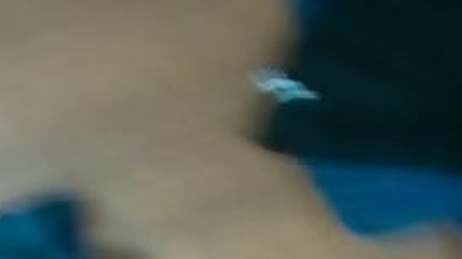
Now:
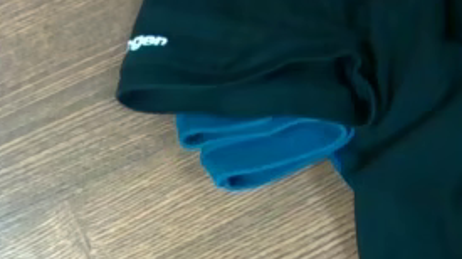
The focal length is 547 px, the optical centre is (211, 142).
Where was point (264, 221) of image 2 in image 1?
out of view
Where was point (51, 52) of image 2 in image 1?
[185, 84]
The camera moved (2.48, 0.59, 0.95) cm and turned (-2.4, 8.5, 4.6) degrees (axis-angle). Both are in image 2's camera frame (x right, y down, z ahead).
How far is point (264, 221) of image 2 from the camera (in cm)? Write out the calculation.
Match in image 1: out of view, so can't triangulate
Depth ≈ 28.3 cm
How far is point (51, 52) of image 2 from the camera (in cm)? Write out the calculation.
Match in image 1: (185, 84)
Lens distortion: small
Corrected for the turn = (185, 84) rotated by (2.4, -8.5, -4.6) degrees = (97, 65)
Shift in x = 97 − 51 = 46 px
Pixels from centre = 97 − 211 = -114 px
Depth = (focal length × move right − pixels from centre × move ahead) / shift = (547 × 2.48 − (-114) × 0.95) / 46 = (1356.56 − (-108.3)) / 46 = 1464.86 / 46 = 31.8 cm
